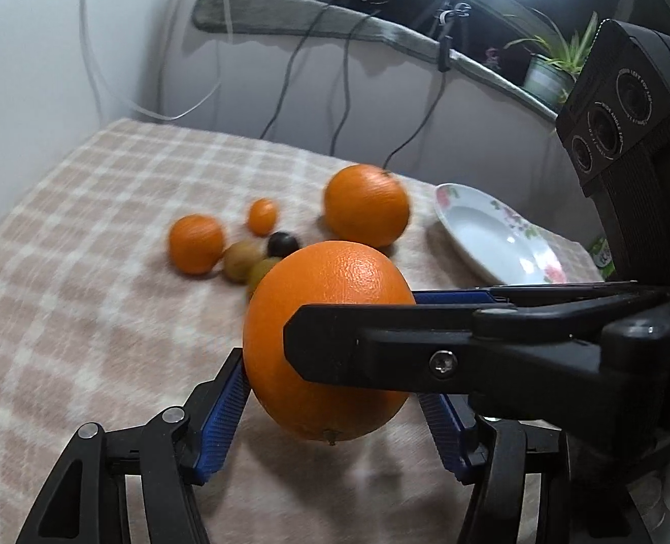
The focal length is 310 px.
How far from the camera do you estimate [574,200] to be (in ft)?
2.061

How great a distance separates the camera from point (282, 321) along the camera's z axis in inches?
3.55

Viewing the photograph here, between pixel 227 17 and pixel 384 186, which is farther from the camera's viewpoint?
pixel 227 17

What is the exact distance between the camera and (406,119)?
50.5 centimetres

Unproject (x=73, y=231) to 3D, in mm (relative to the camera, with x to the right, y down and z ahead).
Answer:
(-195, -30, 171)

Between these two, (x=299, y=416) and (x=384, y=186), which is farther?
(x=384, y=186)

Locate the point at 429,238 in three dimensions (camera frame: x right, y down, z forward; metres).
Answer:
(0.094, -0.034, 0.300)

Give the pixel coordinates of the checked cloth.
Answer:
(60, 289)

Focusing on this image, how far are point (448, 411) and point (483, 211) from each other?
330mm

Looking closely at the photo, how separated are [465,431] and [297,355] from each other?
0.048 metres

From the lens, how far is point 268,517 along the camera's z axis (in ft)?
0.332

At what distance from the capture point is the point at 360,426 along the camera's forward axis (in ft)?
0.278

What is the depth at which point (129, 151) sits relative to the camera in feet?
0.847

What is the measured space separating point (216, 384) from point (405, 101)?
0.539 meters

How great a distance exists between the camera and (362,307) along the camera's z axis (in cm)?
6.5

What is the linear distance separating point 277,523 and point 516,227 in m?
0.388

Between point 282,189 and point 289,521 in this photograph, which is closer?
point 289,521

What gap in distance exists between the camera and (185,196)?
0.770 feet
